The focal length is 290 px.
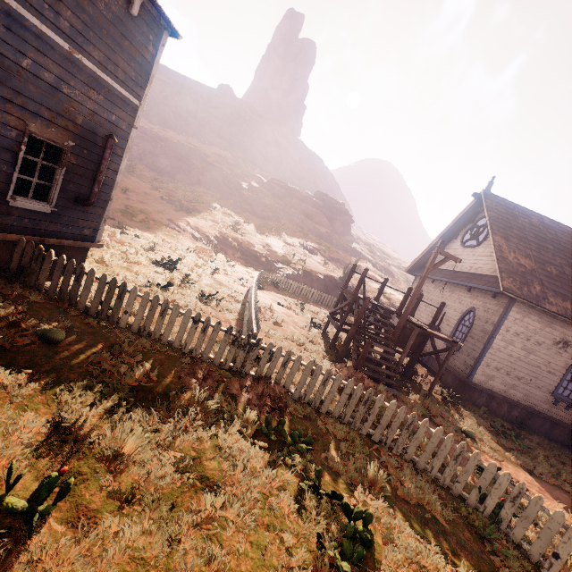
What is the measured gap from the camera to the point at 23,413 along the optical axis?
12.1 feet

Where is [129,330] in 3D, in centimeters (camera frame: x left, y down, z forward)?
(364, 103, 663)

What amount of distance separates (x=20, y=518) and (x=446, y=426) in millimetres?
9531

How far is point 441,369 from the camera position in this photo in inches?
413

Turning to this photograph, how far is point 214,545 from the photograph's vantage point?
3041 millimetres

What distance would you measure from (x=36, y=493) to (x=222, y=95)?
78211 millimetres

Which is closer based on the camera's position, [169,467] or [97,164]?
[169,467]

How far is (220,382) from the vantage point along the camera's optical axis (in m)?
6.17

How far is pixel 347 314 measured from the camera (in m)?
11.5

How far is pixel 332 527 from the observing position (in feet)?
12.5

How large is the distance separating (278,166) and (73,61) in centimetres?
6360

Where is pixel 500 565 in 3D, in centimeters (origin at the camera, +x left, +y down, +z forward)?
(-332, 433, 443)

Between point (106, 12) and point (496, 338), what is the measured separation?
52.9ft

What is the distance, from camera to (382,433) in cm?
632

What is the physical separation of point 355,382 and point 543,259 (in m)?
12.0

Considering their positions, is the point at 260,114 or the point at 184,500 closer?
the point at 184,500

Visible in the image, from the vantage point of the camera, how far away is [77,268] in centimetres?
632

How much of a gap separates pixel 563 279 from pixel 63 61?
61.5 ft

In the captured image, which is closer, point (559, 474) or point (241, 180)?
point (559, 474)

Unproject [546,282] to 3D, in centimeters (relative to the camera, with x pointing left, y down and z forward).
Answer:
(-1118, -13, 1227)

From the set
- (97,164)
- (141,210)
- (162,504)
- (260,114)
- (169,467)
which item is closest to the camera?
(162,504)

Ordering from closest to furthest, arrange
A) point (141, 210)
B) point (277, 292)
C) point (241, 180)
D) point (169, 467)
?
point (169, 467) → point (277, 292) → point (141, 210) → point (241, 180)

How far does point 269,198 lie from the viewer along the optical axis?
4497 centimetres
